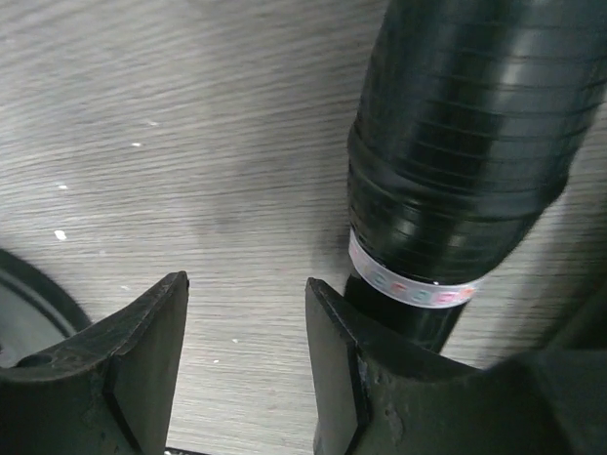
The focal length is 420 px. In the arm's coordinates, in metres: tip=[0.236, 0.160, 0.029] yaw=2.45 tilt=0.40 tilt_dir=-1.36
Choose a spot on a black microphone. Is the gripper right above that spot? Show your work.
Black microphone: pixel (489, 70)
Spot straight below the gripper: (257, 255)
Offset right in the picture: about 0.052 m
Offset up in the picture: about 0.083 m
Picture right, in the arm's axes = (cos(yaw), sin(yaw)) = (cos(2.45), sin(2.45)) = (-0.770, 0.638)
Picture up, in the arm's axes = (-sin(yaw), cos(yaw)) = (-0.638, -0.770)
Move = offset right * picture right + offset up * picture up = 0.052 * (-0.770, 0.638) + 0.083 * (-0.638, -0.770) = (-0.093, -0.031) m
Goal = tip + move = (0.236, 0.160) + (-0.093, -0.031) = (0.143, 0.129) m
Length of the move = sqrt((-0.093)^2 + (-0.031)^2) = 0.098 m
Lined up (within 0.02 m)? 0.098 >= 0.02, so no
